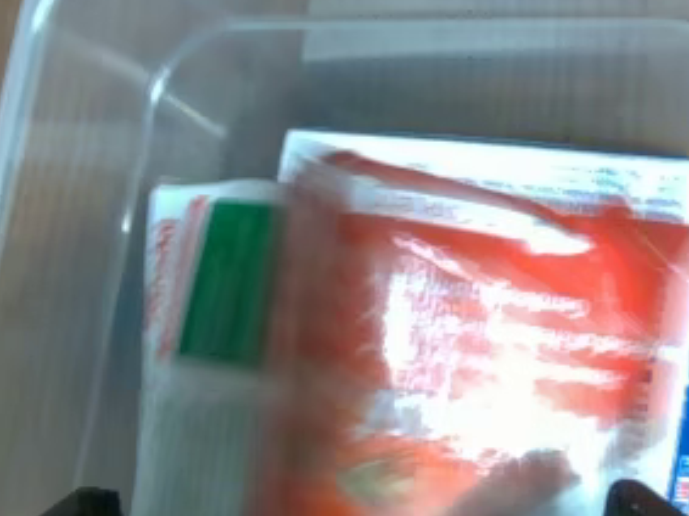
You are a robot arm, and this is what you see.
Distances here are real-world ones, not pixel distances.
Query: For the log: distance between pixel (673, 20) and pixel (45, 79)?
Result: ~8.2in
Query: Estimate the real-world distance between pixel (553, 210) and pixel (351, 76).
Result: ~5.0in
Query: Pixel (624, 251): more than 2in from the lens or not? Yes or no?
Result: Yes
Query: What's the camera depth reading for pixel (351, 76)?
Result: ~9.1in
Query: Now determine: pixel (553, 210) or pixel (45, 79), which is farther from the camera?
Result: Pixel (45, 79)
